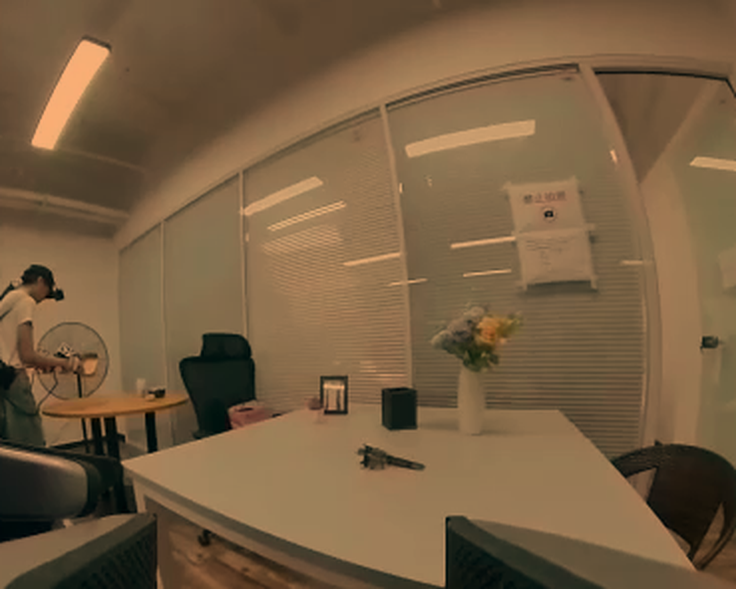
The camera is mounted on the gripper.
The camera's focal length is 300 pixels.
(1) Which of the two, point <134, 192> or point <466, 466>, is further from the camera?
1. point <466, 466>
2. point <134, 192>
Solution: 2. point <134, 192>
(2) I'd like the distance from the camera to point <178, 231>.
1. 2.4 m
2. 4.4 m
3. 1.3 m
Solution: 1. 2.4 m
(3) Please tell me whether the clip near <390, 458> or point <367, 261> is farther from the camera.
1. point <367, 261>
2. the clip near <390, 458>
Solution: 1. point <367, 261>
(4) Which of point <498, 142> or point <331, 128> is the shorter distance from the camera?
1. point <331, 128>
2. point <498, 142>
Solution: 2. point <498, 142>
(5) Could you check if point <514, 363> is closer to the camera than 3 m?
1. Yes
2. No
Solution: 1. Yes
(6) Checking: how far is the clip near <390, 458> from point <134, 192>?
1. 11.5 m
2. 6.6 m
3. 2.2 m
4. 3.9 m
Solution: 4. 3.9 m
